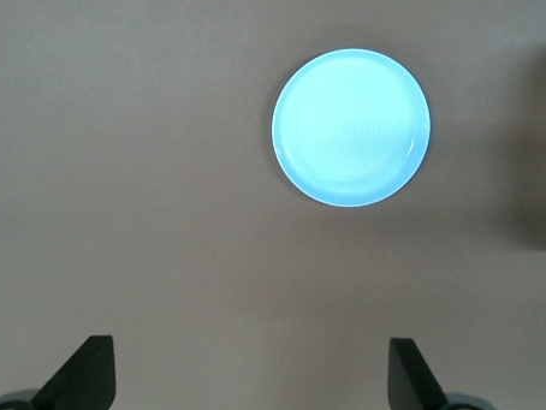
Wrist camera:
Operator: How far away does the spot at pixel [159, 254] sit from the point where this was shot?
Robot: The spot at pixel [159, 254] sits about 61 centimetres away.
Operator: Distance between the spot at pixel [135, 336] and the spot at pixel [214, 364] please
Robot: roughly 11 centimetres
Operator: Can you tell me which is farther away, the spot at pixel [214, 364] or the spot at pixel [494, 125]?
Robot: It would be the spot at pixel [214, 364].
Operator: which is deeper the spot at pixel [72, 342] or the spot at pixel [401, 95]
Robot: It's the spot at pixel [72, 342].
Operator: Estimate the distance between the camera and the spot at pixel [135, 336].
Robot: Roughly 64 centimetres from the viewpoint.
